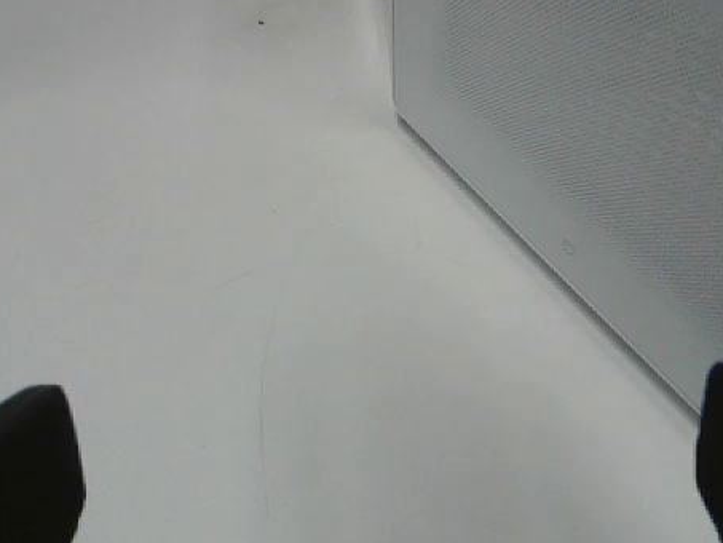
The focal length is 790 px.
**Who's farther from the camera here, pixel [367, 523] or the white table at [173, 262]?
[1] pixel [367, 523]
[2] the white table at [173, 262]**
2

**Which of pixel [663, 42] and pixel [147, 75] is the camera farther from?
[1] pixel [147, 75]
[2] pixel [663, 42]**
1

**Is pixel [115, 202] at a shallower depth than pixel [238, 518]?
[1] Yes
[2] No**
2

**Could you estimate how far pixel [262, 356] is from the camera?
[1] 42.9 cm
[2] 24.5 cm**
1

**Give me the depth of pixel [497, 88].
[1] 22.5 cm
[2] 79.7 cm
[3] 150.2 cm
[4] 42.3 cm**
4

